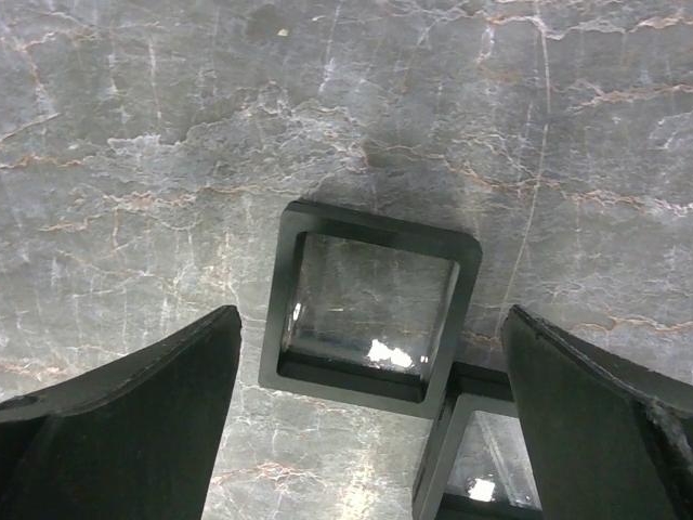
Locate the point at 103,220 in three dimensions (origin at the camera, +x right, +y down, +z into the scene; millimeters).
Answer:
(-95, -15, 189)

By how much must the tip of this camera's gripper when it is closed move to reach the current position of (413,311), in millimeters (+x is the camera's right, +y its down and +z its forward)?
(19, 3, 35)

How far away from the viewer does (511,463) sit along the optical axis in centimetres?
19.8

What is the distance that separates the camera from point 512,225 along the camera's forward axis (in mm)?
170

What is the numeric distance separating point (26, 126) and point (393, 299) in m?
0.15

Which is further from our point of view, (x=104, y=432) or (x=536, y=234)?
(x=536, y=234)

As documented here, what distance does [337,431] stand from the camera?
0.20 meters

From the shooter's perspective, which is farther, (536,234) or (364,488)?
(364,488)

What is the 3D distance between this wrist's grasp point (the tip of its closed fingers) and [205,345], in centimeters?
5.3

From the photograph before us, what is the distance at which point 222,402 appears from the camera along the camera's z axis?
132 mm

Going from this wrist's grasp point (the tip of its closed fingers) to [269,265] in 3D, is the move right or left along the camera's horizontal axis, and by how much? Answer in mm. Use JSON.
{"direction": "left", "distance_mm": 38}

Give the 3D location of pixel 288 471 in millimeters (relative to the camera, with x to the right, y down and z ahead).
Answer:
(-26, 96, 213)

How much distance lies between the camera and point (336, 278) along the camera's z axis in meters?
0.18

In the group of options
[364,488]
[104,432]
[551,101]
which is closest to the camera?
[104,432]

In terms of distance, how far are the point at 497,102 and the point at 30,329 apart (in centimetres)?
21.1

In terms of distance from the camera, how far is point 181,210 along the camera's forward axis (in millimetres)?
184

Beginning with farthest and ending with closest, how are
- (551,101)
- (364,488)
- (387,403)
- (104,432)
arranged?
(364,488)
(387,403)
(551,101)
(104,432)

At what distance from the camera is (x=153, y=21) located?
16.6 centimetres

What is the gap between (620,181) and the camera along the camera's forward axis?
161 mm

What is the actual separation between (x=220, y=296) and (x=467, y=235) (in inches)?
3.95

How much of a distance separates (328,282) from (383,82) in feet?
0.25

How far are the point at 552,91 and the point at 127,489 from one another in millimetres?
163

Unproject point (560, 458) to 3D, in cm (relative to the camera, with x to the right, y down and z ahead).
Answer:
(4.7, 4.4, 10.0)

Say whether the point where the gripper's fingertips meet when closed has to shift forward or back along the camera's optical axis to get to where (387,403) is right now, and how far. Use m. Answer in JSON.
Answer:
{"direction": "forward", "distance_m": 0.034}

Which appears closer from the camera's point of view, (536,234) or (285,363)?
(536,234)

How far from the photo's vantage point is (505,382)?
0.18 m

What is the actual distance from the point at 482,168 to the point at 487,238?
2.6 centimetres
